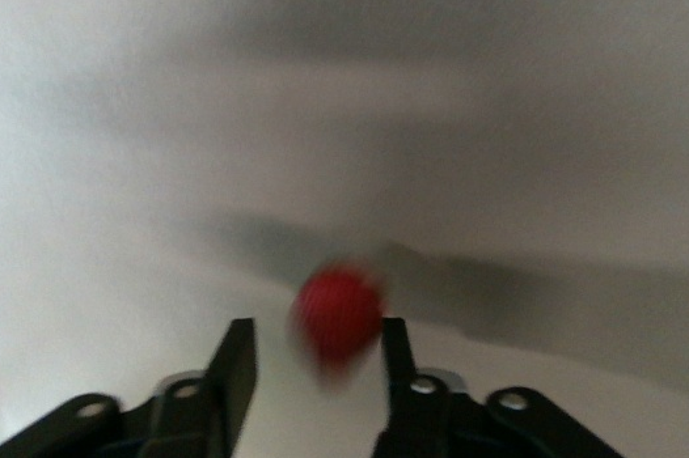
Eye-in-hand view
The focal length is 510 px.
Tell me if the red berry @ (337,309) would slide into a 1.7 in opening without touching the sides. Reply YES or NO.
YES.

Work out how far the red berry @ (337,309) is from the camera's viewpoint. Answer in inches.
5.9 in.

